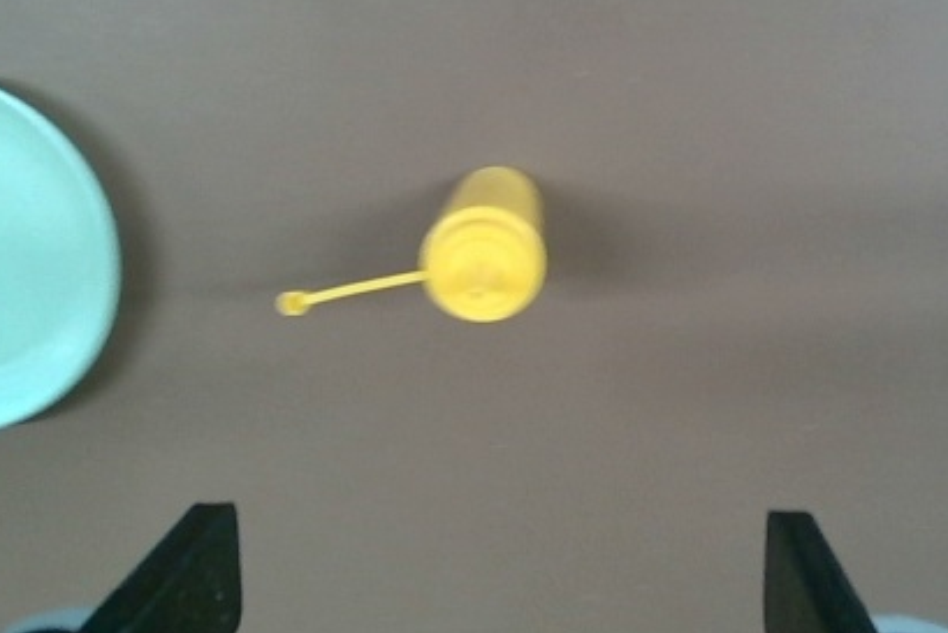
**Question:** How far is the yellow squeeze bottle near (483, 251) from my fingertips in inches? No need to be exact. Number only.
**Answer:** 8

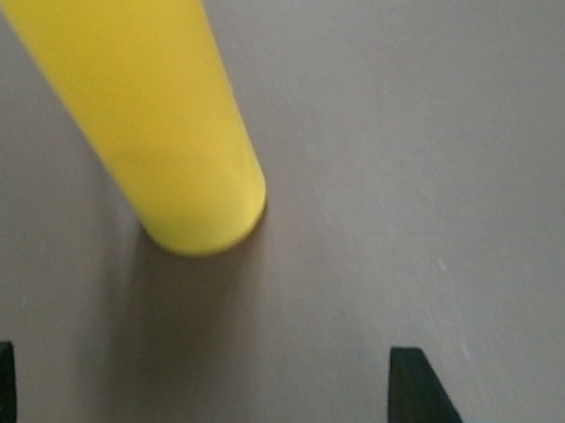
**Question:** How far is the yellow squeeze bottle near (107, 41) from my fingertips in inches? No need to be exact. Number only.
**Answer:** 3

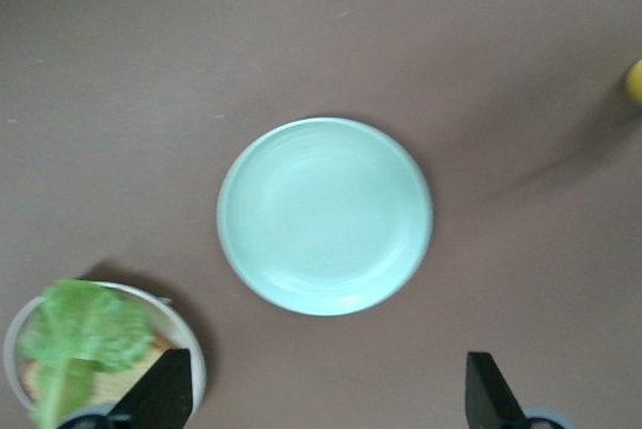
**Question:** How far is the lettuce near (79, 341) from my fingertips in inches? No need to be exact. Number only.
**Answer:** 16

